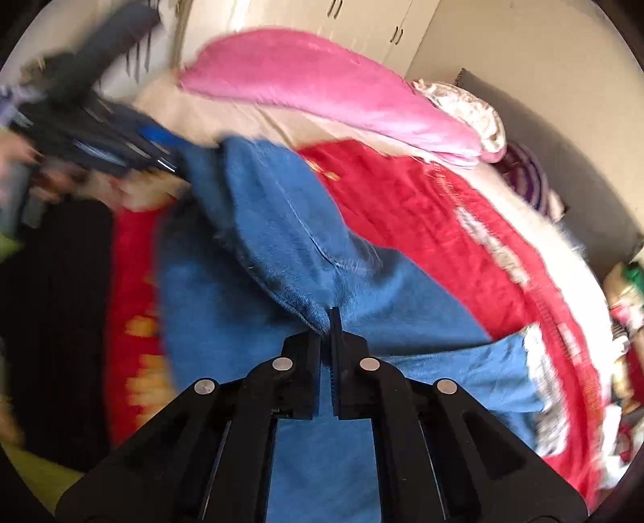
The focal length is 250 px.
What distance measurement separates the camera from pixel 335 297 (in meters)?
0.139

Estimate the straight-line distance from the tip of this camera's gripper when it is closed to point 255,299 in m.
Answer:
0.058

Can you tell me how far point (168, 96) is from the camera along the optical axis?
417 millimetres

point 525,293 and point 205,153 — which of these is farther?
point 525,293

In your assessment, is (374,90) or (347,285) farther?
(374,90)

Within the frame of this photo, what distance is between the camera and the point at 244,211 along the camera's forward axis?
13.5cm

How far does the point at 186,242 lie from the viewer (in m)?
0.172

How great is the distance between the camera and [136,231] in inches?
7.14

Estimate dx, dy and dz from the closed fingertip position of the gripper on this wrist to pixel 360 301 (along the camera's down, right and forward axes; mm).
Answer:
(-10, 23, 20)

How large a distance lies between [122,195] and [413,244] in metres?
0.334

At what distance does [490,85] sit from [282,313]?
2474 mm

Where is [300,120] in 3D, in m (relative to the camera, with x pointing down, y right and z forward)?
(-0.305, -0.047, 0.497)

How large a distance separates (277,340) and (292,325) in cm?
1.4

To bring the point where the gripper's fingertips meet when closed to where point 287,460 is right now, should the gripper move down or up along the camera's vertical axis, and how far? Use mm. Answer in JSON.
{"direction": "down", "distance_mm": 81}

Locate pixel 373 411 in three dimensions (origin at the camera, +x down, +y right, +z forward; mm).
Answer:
(48, 16, 65)

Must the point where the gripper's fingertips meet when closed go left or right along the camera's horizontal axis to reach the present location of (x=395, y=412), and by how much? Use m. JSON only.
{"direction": "right", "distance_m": 0.018}

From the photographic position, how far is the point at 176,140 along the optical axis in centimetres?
17.4

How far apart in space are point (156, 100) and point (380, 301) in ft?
2.055

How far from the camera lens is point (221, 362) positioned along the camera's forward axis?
136 millimetres

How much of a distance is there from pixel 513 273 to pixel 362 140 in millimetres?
444

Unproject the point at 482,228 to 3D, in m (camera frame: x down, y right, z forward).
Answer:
(-0.055, 0.312, 0.409)

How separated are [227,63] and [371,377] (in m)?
0.716

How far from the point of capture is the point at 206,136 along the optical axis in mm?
324

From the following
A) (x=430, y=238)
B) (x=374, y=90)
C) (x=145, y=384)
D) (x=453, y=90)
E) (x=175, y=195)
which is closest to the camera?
(x=145, y=384)

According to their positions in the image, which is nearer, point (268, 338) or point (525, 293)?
point (268, 338)

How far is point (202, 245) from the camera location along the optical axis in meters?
0.173

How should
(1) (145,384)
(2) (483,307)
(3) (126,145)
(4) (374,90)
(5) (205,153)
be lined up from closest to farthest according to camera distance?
(3) (126,145), (1) (145,384), (5) (205,153), (2) (483,307), (4) (374,90)
